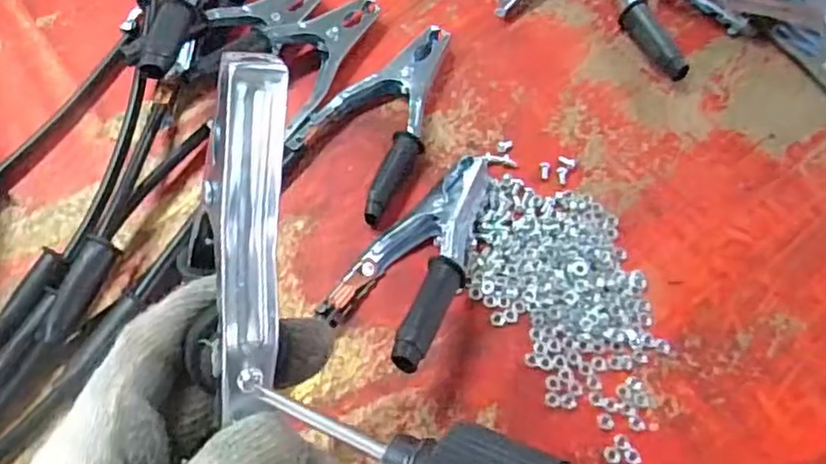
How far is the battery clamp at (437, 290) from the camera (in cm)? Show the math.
Opposite edges: (316, 313), (486, 158)
Actual size ≈ 13.3 cm
Size in the image = √((486 − 316)² + (313 − 158)²) = 230 px
Focal length ≈ 650 px
Depth = focal length × actual size ÷ size in the image = 650 × 13.3 ÷ 230 = 37.6 cm
